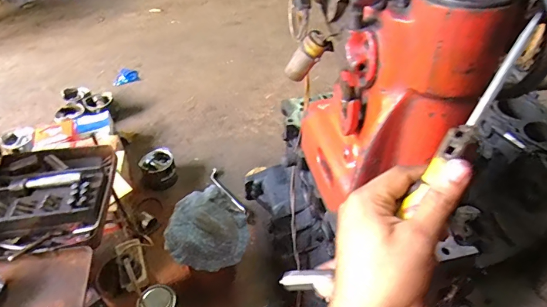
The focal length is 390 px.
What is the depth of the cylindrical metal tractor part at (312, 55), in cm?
58.6
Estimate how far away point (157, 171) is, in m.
1.095
